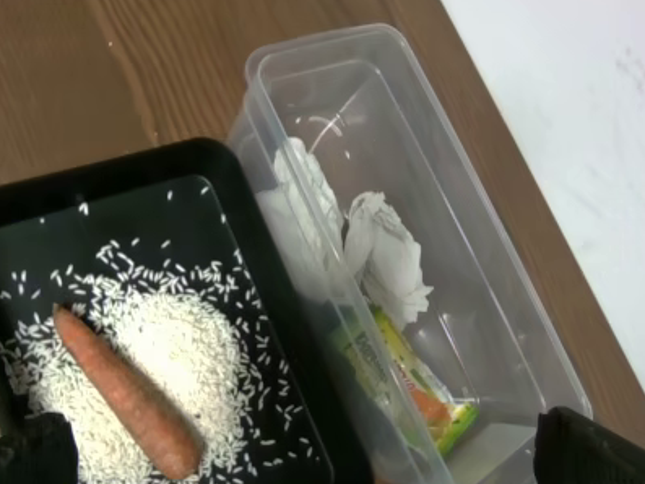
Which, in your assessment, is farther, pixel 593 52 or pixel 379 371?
pixel 593 52

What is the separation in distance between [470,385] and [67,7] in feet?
1.403

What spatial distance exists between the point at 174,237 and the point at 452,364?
242 millimetres

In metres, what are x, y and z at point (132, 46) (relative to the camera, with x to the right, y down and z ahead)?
(-0.145, -0.149, 0.399)

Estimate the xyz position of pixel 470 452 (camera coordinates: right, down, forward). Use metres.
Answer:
(0.108, 0.155, 0.388)

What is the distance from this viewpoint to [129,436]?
0.320m

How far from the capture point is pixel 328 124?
454 mm

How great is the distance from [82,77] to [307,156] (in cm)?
17.3

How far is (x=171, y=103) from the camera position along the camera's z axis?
0.399 metres

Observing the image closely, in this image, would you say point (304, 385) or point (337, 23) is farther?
point (337, 23)

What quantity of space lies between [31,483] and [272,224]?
0.980ft

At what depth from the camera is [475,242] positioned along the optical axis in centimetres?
39.4

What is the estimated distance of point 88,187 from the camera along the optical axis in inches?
13.22

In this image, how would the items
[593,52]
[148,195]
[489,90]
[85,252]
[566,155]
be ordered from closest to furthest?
[85,252] → [148,195] → [593,52] → [566,155] → [489,90]

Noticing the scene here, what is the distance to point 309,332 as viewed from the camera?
37.1cm

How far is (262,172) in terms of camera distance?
0.354 metres

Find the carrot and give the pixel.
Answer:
(129, 393)

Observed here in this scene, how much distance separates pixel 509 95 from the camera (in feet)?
1.792
